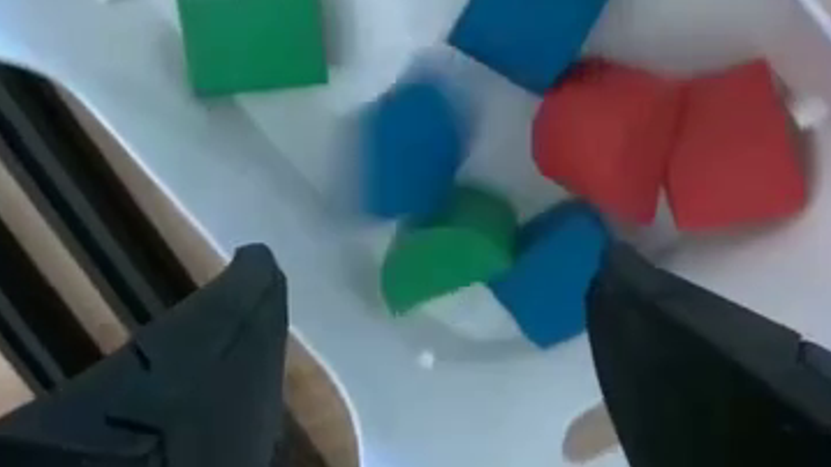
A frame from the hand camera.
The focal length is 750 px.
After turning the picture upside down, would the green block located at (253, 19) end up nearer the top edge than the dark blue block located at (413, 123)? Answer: no
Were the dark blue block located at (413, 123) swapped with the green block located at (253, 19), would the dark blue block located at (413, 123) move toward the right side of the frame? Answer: no
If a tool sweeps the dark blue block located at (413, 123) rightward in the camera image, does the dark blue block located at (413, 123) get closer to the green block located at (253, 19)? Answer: no
